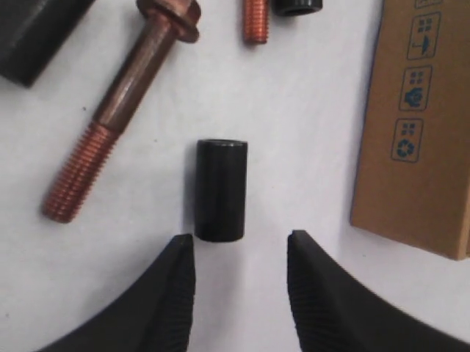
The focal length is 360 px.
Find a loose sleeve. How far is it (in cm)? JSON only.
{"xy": [221, 188], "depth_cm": 12.1}
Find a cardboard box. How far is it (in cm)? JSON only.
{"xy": [418, 125], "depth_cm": 15.2}
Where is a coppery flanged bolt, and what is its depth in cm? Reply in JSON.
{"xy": [120, 111], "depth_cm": 10.3}
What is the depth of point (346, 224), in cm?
17.9
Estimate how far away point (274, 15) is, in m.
0.141
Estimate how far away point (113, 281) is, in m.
0.119
